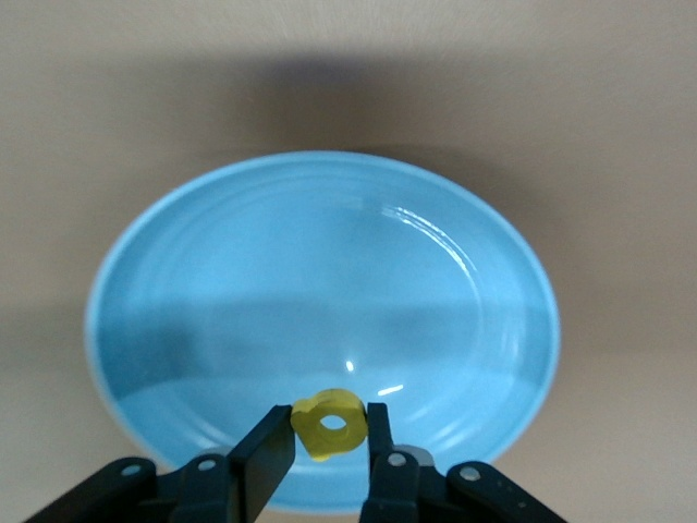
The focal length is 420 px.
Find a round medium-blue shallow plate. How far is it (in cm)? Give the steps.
Location: (218, 283)
Edge pixels: (87, 306), (557, 314)
Span in pixels = sqrt((557 - 87)^2 + (314 - 306)^2) = 470 px
Actual span ≈ 18.5 cm
Depth = focal length * actual span / span in pixels = 420 * 18.5 / 470 = 16.5 cm
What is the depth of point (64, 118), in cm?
15.1
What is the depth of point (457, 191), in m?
0.147
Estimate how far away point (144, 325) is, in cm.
18.2
